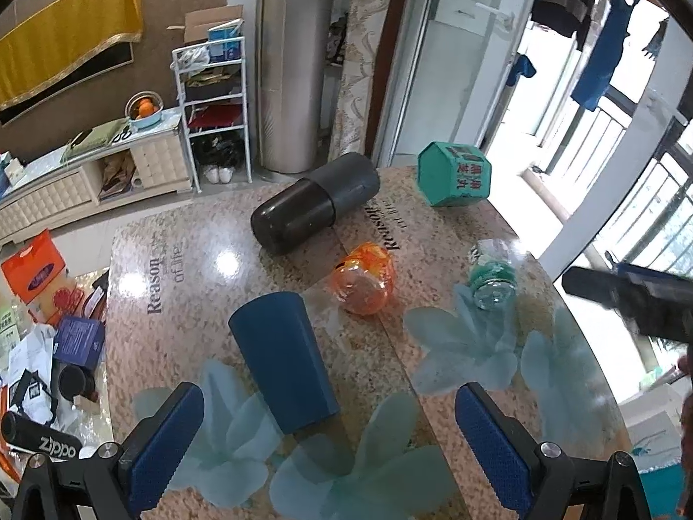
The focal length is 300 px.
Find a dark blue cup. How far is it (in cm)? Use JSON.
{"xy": [284, 361], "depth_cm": 24.5}
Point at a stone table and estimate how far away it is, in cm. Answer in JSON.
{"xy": [183, 316], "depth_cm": 32.1}
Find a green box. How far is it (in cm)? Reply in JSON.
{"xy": [454, 173], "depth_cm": 39.7}
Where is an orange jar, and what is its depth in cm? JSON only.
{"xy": [363, 286], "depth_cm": 30.9}
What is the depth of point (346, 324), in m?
0.340
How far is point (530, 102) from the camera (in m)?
1.555
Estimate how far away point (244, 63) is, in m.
1.018
